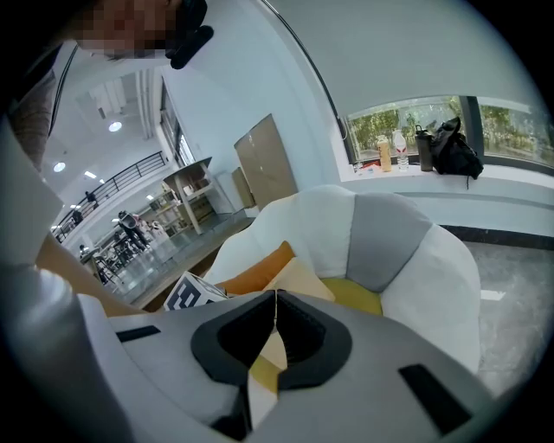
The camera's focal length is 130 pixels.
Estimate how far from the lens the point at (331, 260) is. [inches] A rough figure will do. 17
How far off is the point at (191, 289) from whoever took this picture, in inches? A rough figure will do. 5
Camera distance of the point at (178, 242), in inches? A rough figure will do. 60
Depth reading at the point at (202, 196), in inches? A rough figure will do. 87
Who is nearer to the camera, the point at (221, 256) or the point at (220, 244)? point at (221, 256)
